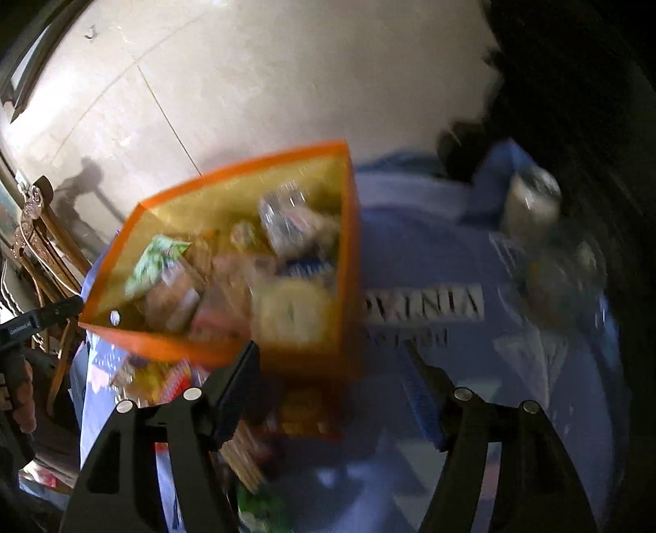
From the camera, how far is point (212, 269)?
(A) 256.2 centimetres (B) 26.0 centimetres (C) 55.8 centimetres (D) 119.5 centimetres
B
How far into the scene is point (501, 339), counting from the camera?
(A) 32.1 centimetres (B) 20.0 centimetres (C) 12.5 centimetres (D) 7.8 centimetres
B
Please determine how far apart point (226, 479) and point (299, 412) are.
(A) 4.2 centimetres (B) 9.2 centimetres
B
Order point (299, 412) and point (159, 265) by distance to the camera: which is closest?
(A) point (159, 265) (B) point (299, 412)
B
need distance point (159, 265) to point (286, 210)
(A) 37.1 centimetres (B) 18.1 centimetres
B
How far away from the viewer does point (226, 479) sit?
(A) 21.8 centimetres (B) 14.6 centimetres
B
